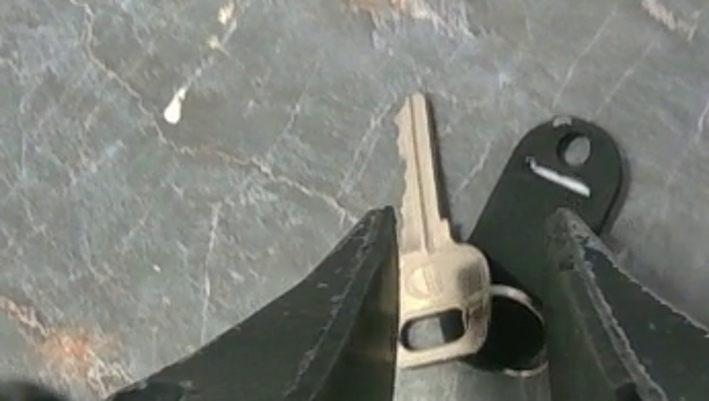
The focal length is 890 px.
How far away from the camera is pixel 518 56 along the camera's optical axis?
0.561 feet

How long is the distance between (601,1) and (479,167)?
0.040m

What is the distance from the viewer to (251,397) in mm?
78

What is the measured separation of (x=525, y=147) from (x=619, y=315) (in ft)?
0.239

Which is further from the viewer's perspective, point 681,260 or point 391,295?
point 681,260

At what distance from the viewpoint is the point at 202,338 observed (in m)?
0.189

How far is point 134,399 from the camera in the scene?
0.079 meters

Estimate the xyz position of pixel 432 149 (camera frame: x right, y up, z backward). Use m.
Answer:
(0.016, 0.010, -0.173)

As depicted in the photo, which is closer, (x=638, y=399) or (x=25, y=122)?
(x=638, y=399)

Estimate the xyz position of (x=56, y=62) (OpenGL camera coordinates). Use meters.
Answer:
(-0.071, 0.034, -0.225)

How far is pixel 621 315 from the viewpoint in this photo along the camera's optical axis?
0.312 ft

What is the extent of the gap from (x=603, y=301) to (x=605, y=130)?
0.067 meters

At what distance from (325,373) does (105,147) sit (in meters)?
0.141

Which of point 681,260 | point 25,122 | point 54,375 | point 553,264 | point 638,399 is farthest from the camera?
point 25,122

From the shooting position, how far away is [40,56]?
229 millimetres

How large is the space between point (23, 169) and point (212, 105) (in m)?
0.052

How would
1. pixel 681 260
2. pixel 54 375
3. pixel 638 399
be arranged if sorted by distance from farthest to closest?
pixel 54 375 → pixel 681 260 → pixel 638 399

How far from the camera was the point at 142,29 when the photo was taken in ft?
0.707

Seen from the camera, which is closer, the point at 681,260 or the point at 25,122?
the point at 681,260

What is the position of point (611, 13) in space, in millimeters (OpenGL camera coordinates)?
(50, 36, -164)

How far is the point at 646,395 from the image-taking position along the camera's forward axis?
73 millimetres

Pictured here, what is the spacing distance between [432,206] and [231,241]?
0.150 ft

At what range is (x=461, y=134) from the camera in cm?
17.3
